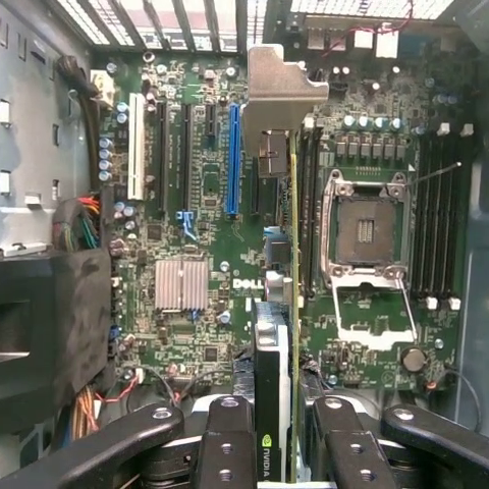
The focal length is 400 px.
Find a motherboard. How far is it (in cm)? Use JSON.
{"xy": [200, 243], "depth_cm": 34.8}
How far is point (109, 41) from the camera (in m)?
0.316
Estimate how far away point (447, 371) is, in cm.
34.9
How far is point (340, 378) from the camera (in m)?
0.360
